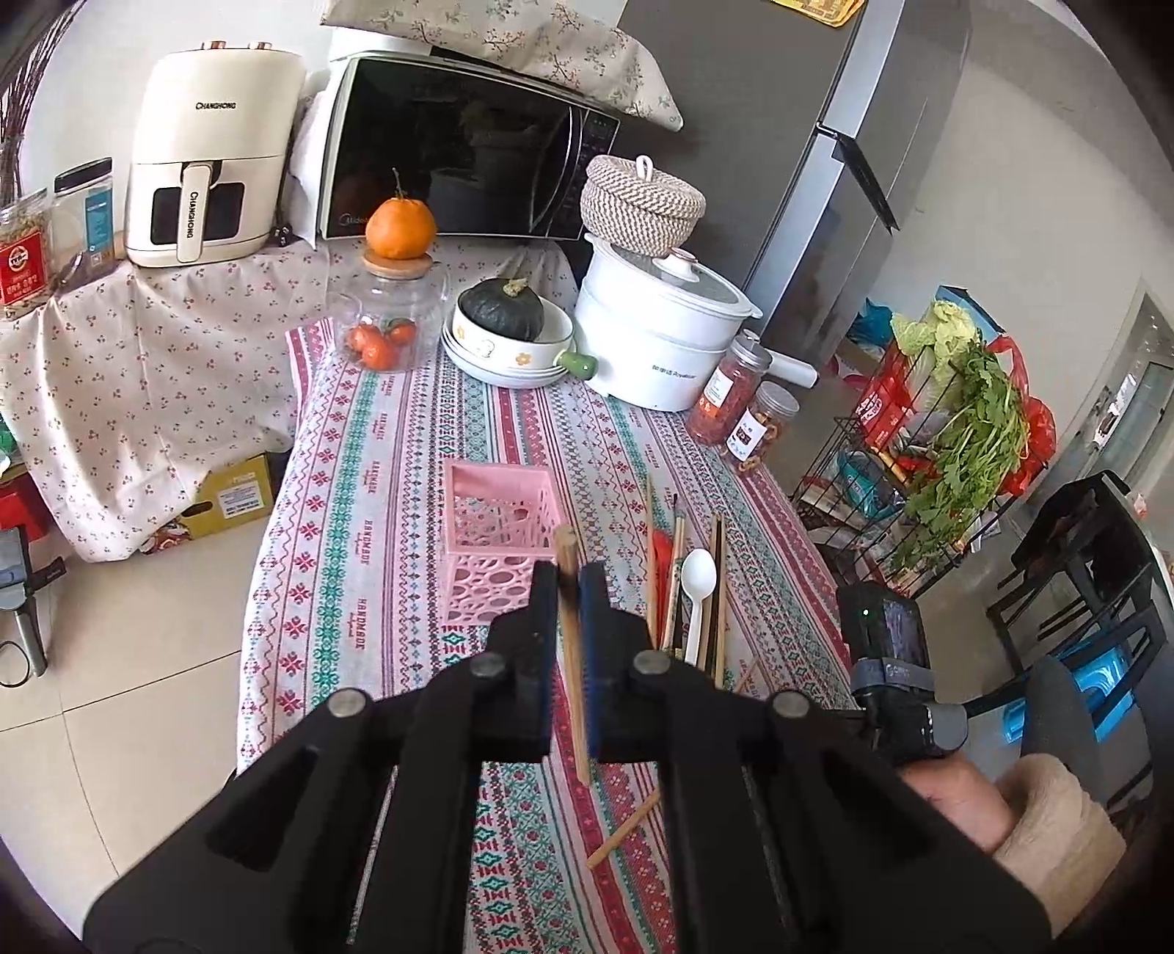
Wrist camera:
Operator: xyz of the squash relative to the camera, in m, axes x right, y down, z forward.
Robot: (-0.067, -0.148, 0.490)
